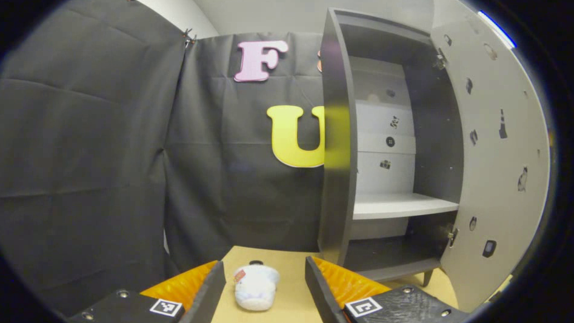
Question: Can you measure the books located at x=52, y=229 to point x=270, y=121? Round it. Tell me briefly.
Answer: The camera can't see the books from here.

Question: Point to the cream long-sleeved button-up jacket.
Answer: No cream long-sleeved button-up jacket in view, so I can't say.

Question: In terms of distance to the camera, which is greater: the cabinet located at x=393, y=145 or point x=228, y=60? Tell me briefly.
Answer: That's point x=228, y=60.

